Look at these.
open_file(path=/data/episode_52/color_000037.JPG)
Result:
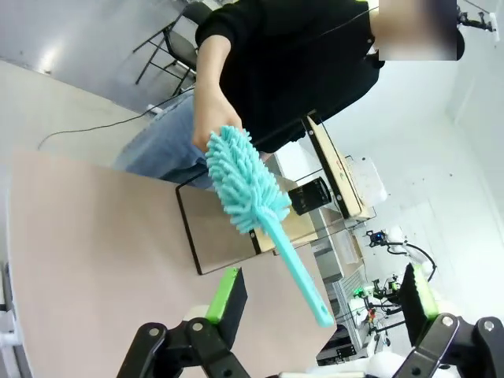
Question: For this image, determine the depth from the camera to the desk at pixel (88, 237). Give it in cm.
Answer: 40cm

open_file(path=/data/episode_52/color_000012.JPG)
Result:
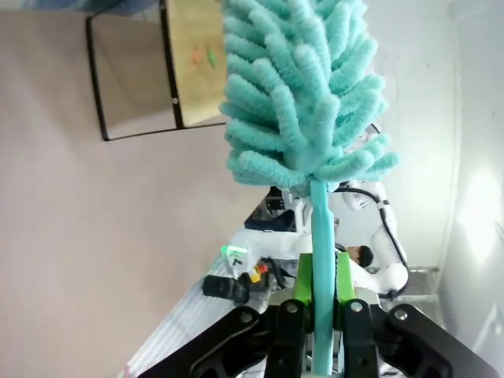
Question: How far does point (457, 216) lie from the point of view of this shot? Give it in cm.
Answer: 296cm

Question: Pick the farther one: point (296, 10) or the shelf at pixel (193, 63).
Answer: The shelf at pixel (193, 63)

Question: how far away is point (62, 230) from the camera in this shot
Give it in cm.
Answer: 34cm

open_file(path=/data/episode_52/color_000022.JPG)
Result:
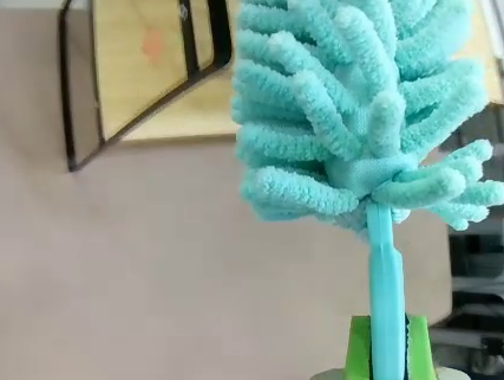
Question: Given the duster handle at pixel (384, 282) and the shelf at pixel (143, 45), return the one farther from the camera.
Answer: The shelf

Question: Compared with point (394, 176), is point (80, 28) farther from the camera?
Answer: Yep

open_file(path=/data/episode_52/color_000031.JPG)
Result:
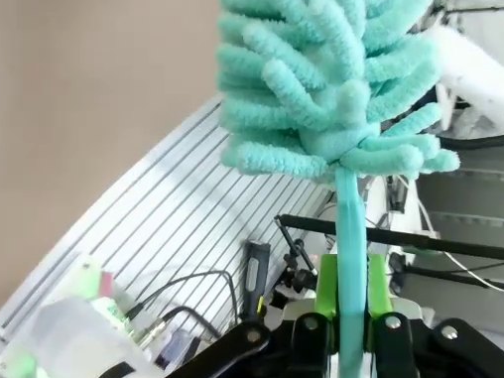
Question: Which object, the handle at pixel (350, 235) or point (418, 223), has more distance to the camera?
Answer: Point (418, 223)

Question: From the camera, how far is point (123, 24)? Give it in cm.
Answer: 35cm

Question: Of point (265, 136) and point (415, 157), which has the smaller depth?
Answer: Point (415, 157)

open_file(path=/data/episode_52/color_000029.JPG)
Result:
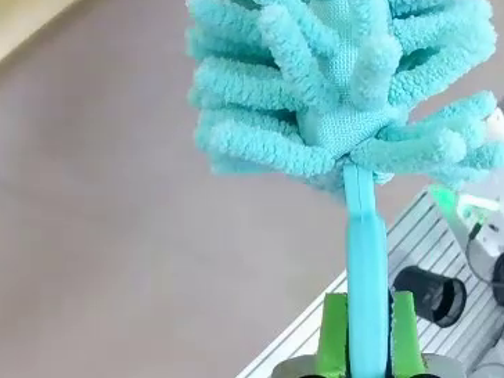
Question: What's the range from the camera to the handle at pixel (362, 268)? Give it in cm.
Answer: 12cm

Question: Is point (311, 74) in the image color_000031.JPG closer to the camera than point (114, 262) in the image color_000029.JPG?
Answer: Yep

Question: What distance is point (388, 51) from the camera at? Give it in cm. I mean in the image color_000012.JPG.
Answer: 291cm

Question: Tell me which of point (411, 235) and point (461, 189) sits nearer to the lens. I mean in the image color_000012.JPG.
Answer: Point (461, 189)

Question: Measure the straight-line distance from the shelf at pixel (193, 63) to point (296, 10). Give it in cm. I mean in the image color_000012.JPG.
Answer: 29cm

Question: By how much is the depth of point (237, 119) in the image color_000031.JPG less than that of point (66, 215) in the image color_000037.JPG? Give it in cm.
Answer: 26cm

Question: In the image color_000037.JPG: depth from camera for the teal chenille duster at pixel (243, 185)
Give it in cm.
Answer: 35cm

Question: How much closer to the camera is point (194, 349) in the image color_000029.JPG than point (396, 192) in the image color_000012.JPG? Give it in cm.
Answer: 296cm

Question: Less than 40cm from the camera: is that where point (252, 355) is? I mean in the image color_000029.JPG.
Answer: Nope

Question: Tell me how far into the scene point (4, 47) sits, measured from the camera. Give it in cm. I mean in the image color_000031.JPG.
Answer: 26cm

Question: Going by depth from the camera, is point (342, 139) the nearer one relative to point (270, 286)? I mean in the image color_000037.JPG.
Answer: Nope

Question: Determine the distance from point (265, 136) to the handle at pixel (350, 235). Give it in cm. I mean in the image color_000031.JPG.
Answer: 4cm

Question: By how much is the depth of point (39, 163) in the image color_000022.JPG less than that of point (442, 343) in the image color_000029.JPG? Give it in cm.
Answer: 40cm

